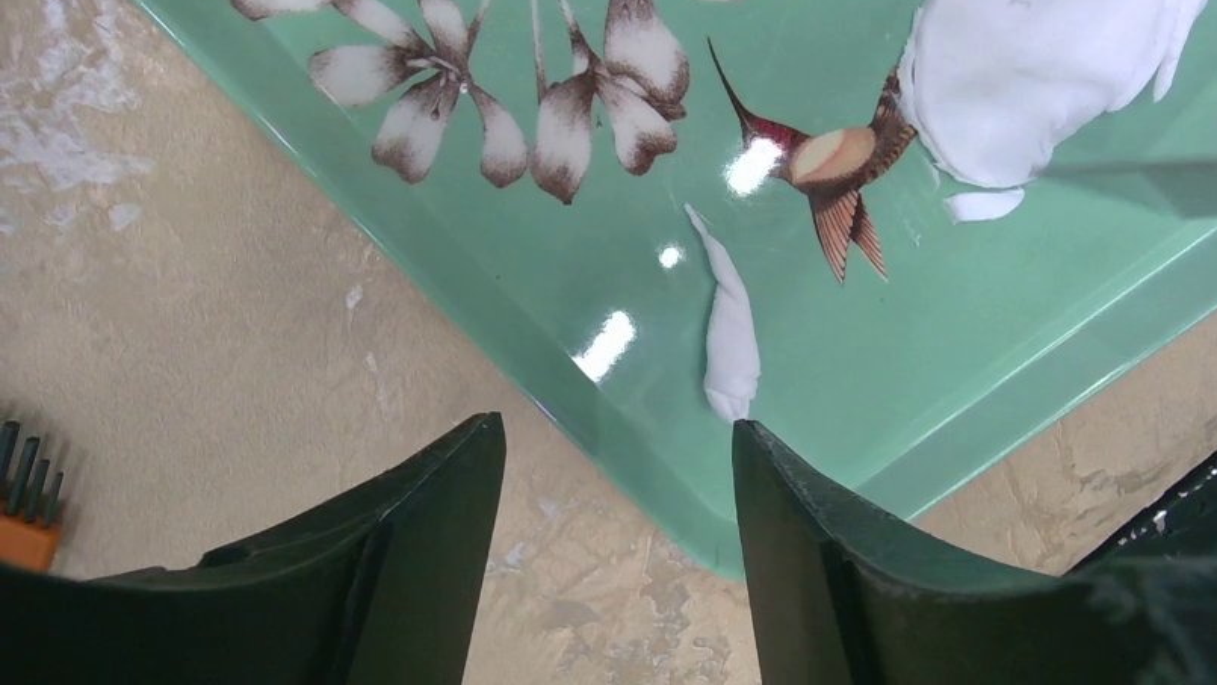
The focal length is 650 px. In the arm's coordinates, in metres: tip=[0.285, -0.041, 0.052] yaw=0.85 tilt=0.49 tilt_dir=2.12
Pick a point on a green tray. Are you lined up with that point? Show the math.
Green tray: at (927, 366)
Where the gripper would land: (599, 359)
Gap right in the image ≈ 0.106 m
Gap up in the image ≈ -0.010 m
Image right, in the arm's axes = (cos(yaw), sin(yaw)) = (cos(0.85), sin(0.85)) = (0.660, 0.751)
Image up, in the arm's axes = (-sin(yaw), cos(yaw)) = (-0.751, 0.660)
Move = gap right * image right + gap up * image up = 0.106 * (0.660, 0.751) + (-0.010) * (-0.751, 0.660) = (0.077, 0.073) m
Target = tip + move = (0.285, -0.041) + (0.077, 0.073) = (0.362, 0.032) m
Length of the move = sqrt(0.077^2 + 0.073^2) = 0.106 m
Lined up (within 0.02 m)? 0.106 >= 0.02, so no
